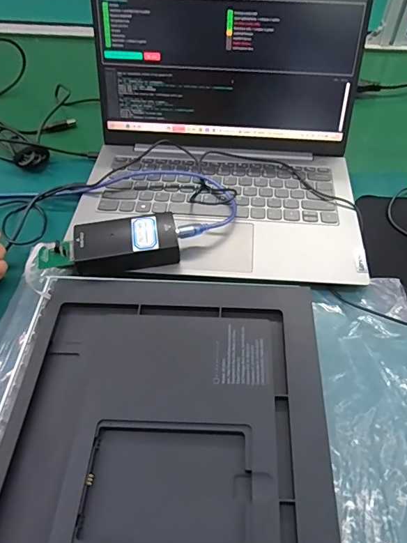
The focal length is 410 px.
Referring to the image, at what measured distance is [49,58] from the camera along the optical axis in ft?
2.676

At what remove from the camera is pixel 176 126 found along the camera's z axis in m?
0.546

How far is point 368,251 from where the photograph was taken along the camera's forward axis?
1.416 feet

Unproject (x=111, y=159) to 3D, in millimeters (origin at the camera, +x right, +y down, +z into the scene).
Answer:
(-120, -147, 541)

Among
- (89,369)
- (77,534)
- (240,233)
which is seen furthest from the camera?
(240,233)

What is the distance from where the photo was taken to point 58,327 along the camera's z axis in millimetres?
376

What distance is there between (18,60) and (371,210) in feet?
1.999

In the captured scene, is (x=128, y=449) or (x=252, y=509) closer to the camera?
(x=252, y=509)

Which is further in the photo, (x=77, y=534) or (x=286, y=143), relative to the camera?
(x=286, y=143)

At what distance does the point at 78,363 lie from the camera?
353 millimetres

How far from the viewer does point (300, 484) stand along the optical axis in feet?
0.916

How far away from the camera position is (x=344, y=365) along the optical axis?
14.23 inches

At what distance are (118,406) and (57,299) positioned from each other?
13.0 centimetres

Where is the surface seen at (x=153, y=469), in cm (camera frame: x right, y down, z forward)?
(-3.7, 14.6, 29.7)

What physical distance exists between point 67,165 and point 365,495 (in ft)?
1.653

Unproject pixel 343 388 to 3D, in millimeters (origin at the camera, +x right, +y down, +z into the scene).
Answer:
(123, 103, 348)

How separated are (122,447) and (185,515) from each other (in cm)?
6.8

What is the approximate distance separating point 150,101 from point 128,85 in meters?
0.033

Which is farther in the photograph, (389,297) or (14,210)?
(14,210)

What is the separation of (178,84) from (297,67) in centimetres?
15.0

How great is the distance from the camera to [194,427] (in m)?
0.312

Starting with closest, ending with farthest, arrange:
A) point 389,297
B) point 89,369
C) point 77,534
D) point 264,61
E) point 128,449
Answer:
point 77,534, point 128,449, point 89,369, point 389,297, point 264,61

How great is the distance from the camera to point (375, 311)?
0.394 metres
